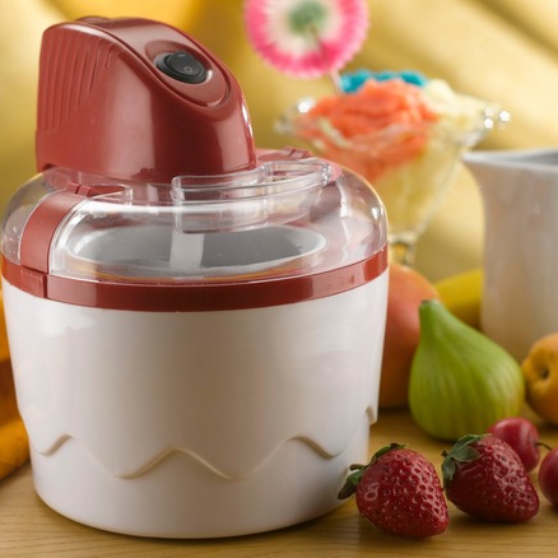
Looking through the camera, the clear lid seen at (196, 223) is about 83.5cm away.
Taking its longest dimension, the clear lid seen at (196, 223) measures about 16.8cm.
